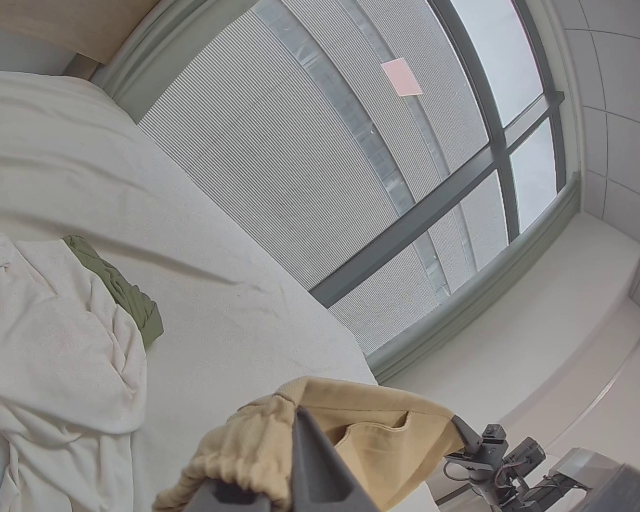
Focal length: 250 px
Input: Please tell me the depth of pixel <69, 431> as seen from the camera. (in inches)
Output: 3.5 in
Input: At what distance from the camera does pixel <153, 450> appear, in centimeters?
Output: 16.4 cm
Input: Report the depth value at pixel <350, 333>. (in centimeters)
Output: 163.9 cm
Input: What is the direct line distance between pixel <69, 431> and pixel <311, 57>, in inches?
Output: 54.3 in
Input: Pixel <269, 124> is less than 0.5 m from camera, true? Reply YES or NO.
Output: NO
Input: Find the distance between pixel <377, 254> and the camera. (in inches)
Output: 59.3 in
